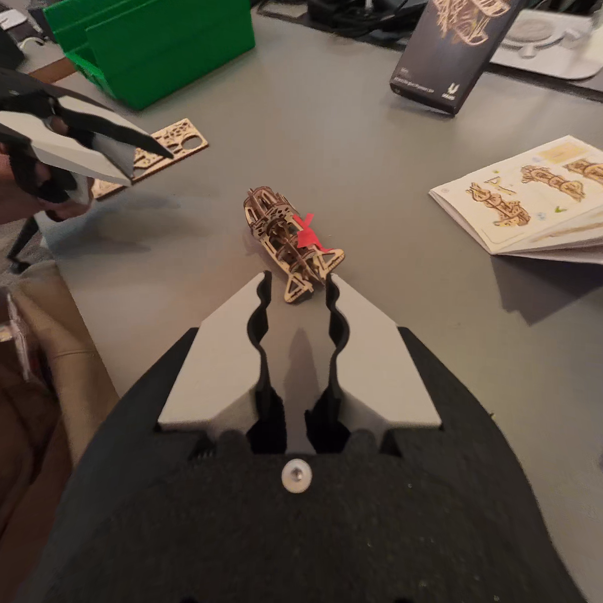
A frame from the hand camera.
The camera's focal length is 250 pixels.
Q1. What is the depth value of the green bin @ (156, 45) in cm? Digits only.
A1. 38.9

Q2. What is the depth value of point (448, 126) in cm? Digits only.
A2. 30.7

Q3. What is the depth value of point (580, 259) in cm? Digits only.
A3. 16.0

